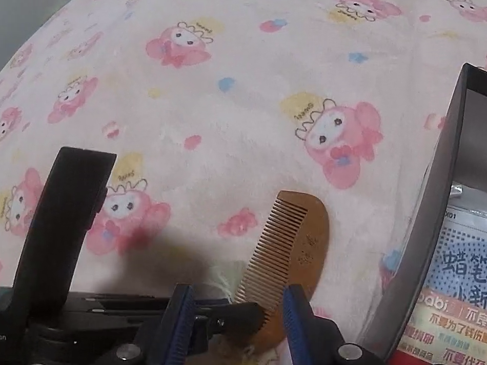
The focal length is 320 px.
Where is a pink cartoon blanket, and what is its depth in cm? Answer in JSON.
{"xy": [271, 47], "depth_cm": 30.7}
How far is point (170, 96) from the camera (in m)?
0.31
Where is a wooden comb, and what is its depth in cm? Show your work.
Position in the image: (291, 248)
Endpoints: (250, 260), (315, 288)
Size in the image = √((315 − 250)² + (288 − 260)²) = 71 px
Physical size ≈ 4.9 cm
Depth = focal length × physical size ÷ size in the image = 320 × 4.9 ÷ 71 = 22.1 cm
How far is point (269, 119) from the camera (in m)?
0.27
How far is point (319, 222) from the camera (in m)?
0.22
